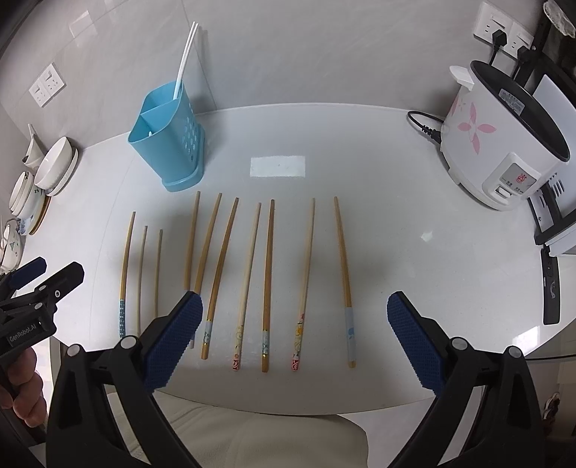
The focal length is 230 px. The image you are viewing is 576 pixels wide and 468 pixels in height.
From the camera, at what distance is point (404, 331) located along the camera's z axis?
3.40 inches

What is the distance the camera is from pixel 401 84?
35.8 centimetres

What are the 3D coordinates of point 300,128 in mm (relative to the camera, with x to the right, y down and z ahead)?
(23, -202, 409)

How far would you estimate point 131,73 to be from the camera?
1.044 ft

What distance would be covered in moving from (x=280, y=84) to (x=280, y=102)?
0.049 metres

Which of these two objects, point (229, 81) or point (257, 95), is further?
point (257, 95)

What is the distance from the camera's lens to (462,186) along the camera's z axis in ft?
1.105

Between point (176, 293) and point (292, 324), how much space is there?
17.3 centimetres

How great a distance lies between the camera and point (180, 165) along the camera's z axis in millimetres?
328

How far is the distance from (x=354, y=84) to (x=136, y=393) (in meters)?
0.516

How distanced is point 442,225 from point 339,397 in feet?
0.978

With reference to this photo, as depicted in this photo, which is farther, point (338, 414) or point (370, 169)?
point (370, 169)

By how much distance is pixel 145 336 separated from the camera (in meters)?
0.069

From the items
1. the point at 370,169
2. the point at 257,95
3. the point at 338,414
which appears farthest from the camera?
the point at 257,95

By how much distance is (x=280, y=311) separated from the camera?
0.933ft

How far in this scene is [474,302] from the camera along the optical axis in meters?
0.256

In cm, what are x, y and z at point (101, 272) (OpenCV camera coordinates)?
(-35.3, 7.3, 32.4)

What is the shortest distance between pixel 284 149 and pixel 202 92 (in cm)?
23.5

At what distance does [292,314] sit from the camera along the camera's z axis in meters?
0.282

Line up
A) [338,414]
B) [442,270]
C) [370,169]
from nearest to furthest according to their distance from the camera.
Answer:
[338,414], [442,270], [370,169]

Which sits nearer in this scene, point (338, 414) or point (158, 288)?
point (338, 414)

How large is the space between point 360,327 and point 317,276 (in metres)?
0.089

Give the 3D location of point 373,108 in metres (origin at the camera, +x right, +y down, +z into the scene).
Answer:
(0.185, -0.277, 0.425)
